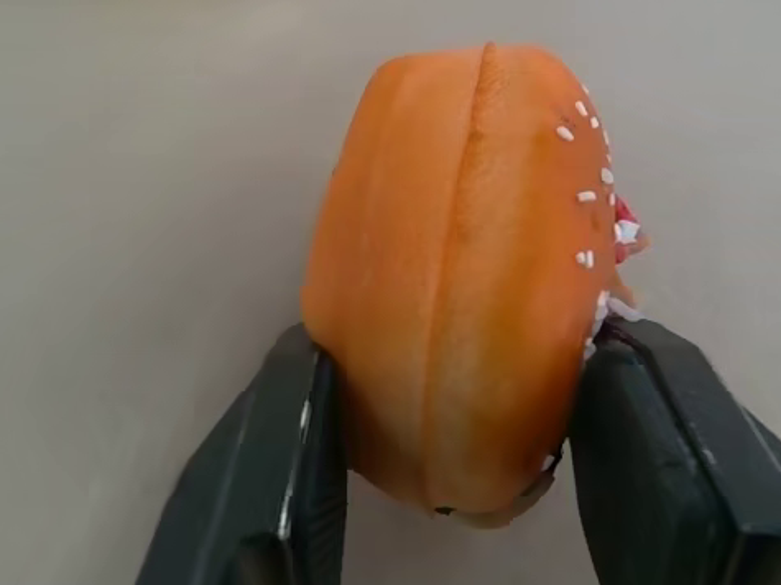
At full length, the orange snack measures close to 0.06 metres.
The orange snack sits 0.07 metres from the camera.
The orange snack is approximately 0.04 metres in width.
